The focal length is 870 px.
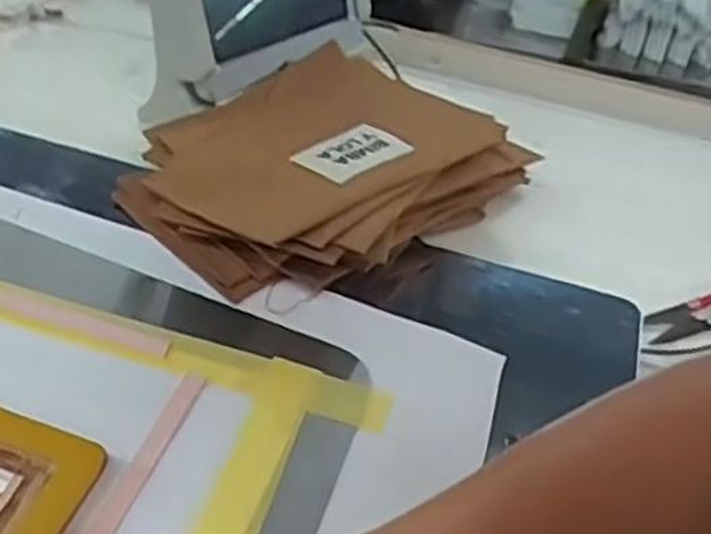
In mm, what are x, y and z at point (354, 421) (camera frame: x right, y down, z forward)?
(0, 70, 390)

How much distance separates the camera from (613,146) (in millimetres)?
661

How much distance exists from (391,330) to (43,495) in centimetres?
18.7

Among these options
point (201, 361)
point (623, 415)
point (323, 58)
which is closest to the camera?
point (623, 415)

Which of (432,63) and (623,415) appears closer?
(623,415)

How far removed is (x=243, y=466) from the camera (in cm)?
37.4

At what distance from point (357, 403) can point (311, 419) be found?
2.3 cm

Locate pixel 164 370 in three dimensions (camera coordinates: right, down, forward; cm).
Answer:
(-8.8, 4.8, 40.0)

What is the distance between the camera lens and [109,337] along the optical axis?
412mm

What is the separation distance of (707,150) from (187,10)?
0.387 m

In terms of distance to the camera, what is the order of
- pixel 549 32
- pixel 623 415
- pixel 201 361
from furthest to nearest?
pixel 549 32, pixel 201 361, pixel 623 415

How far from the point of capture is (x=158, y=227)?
47.0cm

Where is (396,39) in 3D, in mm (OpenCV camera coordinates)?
(32, -178, 691)

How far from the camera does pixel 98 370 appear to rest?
0.398 metres

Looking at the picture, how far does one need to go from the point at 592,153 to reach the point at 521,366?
0.761 feet

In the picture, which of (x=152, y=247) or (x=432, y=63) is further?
(x=432, y=63)

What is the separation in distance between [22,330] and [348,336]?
0.513ft

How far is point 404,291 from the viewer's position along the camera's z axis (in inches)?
20.10

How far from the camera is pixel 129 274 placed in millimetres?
454

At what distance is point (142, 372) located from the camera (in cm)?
39.9

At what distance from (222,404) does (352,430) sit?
6.1 centimetres

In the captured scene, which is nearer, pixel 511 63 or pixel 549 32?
pixel 511 63

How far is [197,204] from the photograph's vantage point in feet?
1.502
